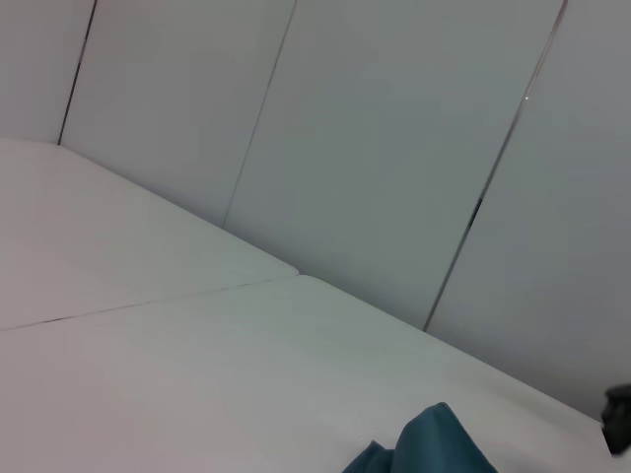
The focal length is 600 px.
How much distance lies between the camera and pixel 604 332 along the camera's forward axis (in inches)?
30.87

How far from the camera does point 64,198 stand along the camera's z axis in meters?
0.868

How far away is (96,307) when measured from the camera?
1.870 ft

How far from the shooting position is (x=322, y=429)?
0.501 m

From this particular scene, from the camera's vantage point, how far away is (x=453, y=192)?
86.1cm

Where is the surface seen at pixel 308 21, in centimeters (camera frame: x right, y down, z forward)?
(-0.1, -34.6, 94.9)

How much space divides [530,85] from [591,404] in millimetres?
429

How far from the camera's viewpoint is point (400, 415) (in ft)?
1.893

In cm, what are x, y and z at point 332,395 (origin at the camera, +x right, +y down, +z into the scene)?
(2.2, 14.6, 56.5)

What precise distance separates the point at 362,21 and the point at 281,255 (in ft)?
1.268

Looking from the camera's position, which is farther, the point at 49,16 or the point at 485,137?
the point at 49,16

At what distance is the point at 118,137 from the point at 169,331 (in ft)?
2.161

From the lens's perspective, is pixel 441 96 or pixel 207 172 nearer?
pixel 441 96

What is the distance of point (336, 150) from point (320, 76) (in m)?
0.119

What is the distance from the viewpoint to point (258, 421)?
47.7cm

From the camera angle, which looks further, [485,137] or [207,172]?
[207,172]

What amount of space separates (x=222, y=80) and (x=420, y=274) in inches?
18.55

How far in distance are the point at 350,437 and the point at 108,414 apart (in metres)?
0.198

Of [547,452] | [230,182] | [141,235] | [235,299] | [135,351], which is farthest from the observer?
[230,182]

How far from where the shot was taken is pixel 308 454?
18.00 inches

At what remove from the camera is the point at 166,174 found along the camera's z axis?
108.9 centimetres

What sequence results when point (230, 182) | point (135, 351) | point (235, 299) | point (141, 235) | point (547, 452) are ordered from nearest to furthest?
point (135, 351) < point (547, 452) < point (235, 299) < point (141, 235) < point (230, 182)

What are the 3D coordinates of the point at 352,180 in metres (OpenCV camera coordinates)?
(0.067, -0.094, 0.929)
